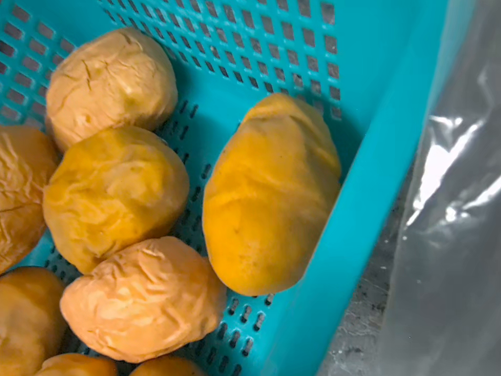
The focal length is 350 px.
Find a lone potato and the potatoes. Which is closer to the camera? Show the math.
Lone potato: at (270, 197), depth ≈ 14.2 cm
Potatoes: at (115, 197), depth ≈ 17.4 cm
Compare the depths: 14.2 < 17.4
Closer to the camera: lone potato
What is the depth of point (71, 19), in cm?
20.8
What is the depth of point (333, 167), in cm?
16.1
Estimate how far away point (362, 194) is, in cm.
9.1
